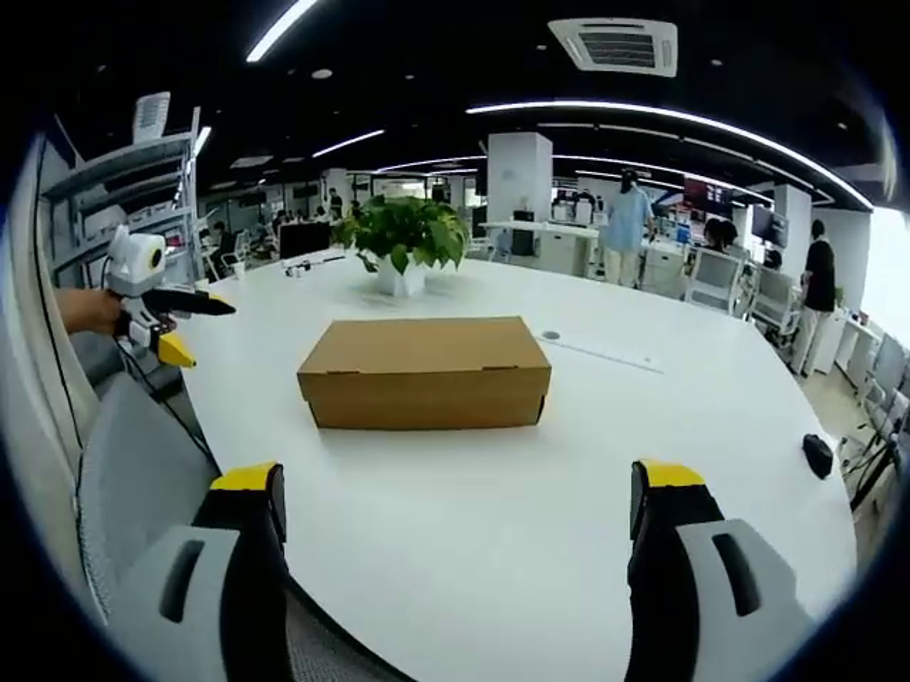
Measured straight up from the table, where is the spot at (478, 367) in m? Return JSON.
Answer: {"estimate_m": 0.092}
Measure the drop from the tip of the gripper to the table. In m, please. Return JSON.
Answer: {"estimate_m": 0.159}
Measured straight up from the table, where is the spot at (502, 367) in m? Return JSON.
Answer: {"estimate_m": 0.092}
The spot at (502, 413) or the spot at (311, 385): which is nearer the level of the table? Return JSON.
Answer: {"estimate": "spot at (502, 413)"}
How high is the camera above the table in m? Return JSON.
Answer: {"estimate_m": 0.264}
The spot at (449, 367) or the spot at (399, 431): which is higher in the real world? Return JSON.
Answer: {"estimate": "spot at (449, 367)"}
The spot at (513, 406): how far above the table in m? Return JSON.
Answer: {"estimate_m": 0.035}
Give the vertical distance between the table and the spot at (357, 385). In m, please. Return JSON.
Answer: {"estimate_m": 0.074}
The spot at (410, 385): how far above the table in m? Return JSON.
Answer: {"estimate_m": 0.074}
